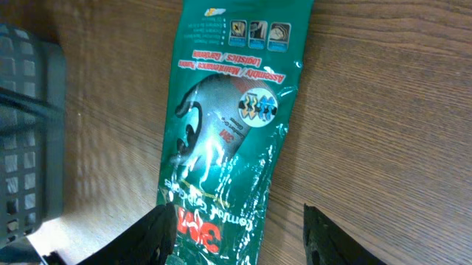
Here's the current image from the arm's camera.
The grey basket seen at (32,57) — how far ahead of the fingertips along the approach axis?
The grey basket seen at (32,57) is 28.9 cm ahead.
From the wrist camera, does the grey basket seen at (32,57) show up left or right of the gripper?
From what I can see, left.
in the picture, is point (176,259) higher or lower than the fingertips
In the picture, point (176,259) appears lower than the fingertips.
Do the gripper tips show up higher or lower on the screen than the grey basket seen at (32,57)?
In the photo, the gripper tips appear lower than the grey basket seen at (32,57).
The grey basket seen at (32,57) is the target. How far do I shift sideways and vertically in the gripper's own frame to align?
The alignment correction needed for the grey basket seen at (32,57) in the tool frame is 29.9 cm to the left and 2.6 cm up.
